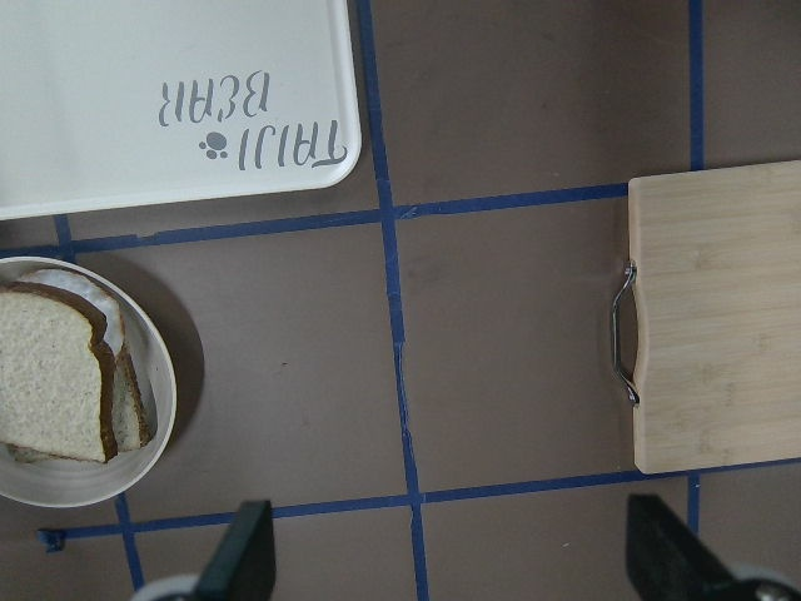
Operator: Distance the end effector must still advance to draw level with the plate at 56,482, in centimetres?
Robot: Still 29.6 cm.
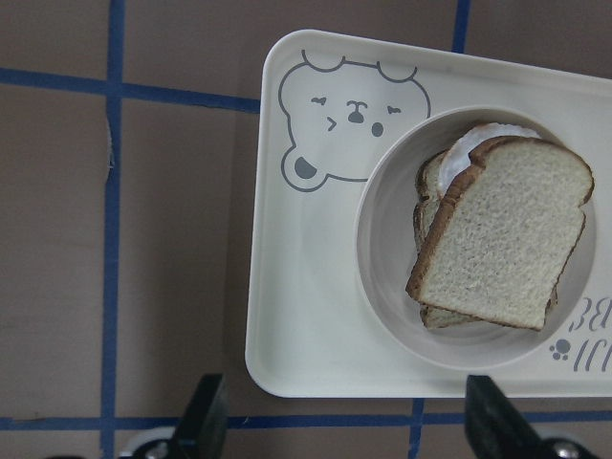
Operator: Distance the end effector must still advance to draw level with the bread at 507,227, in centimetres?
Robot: Still 14.4 cm.
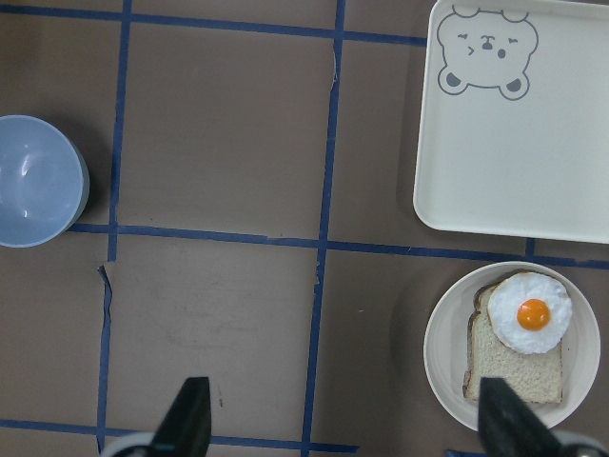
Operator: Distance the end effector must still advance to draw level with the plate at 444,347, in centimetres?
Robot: Still 33.3 cm.
